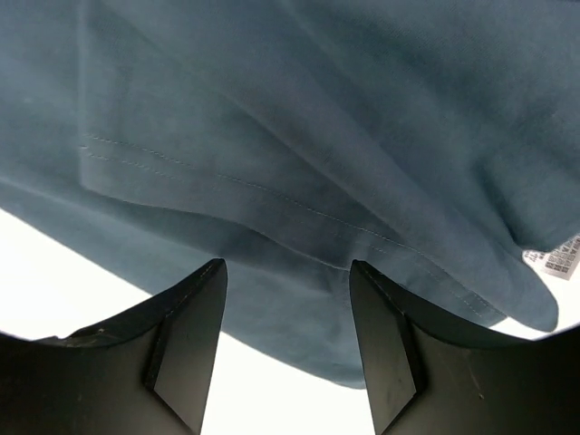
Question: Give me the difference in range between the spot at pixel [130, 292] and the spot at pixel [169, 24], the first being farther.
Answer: Approximately 0.094 meters.

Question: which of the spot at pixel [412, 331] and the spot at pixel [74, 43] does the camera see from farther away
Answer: The spot at pixel [74, 43].

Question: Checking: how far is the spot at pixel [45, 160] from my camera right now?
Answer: Approximately 0.130 meters.

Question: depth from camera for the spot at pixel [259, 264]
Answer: Approximately 0.158 meters.

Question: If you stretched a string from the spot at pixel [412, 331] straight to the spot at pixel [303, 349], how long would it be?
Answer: Approximately 0.136 meters.

